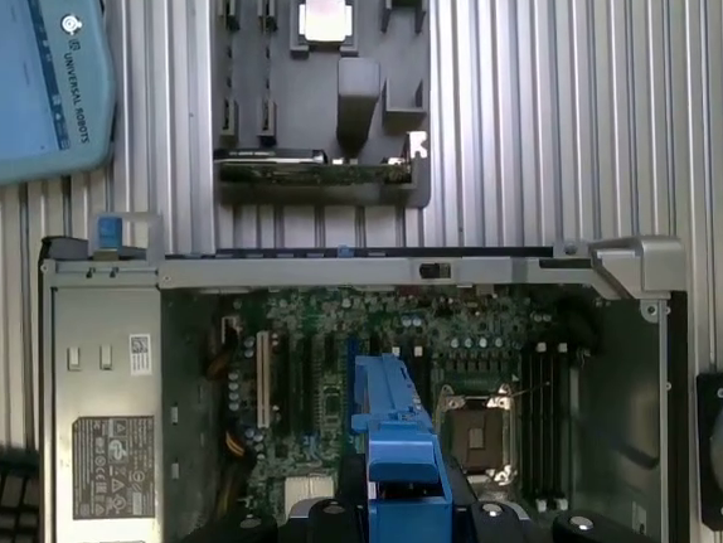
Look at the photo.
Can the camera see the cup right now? No.
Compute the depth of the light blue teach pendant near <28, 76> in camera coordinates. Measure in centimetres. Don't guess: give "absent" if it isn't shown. About 43.7 cm.
